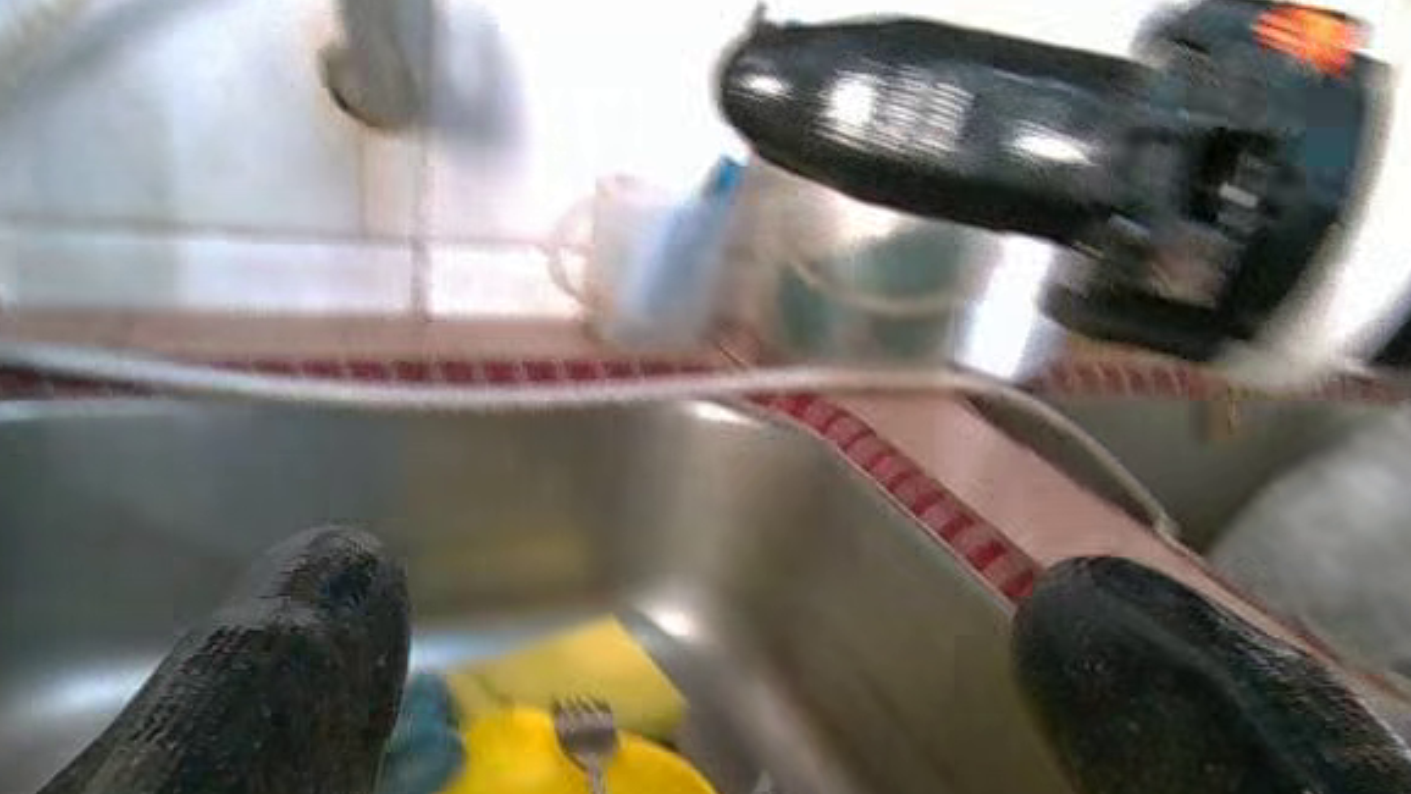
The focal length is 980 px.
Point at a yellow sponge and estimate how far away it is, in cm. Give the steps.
Location: (596, 658)
Endpoints: (478, 664), (668, 681)
Size in pixels = √((668 − 478)² + (681 − 664)²) = 191 px
Real size ≈ 9.1 cm
Distance = focal length × real size / size in pixels = 980 × 9.1 / 191 = 46.7 cm
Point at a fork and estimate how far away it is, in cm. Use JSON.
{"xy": [584, 724], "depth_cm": 38.5}
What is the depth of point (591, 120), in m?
0.486
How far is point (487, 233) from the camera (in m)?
0.494
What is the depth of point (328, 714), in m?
0.078
